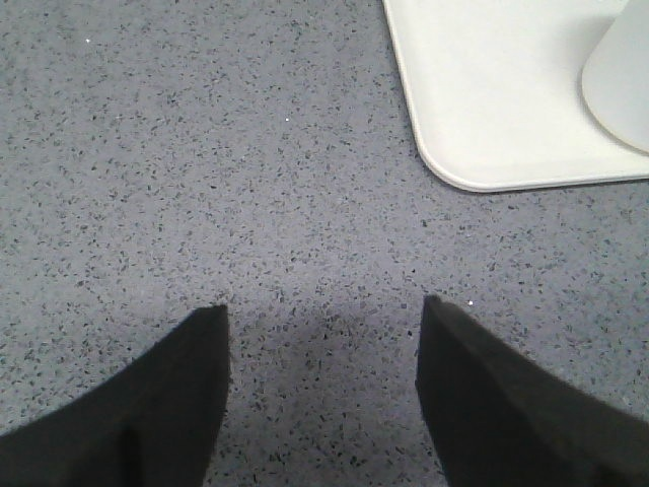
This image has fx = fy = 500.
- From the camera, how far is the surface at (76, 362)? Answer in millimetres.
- 222mm
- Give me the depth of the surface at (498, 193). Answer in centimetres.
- 27.3cm
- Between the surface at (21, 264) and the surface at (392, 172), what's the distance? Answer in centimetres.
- 19.1cm
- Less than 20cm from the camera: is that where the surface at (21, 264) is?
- no
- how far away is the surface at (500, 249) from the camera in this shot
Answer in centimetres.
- 25.8cm
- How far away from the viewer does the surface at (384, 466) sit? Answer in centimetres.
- 21.2cm
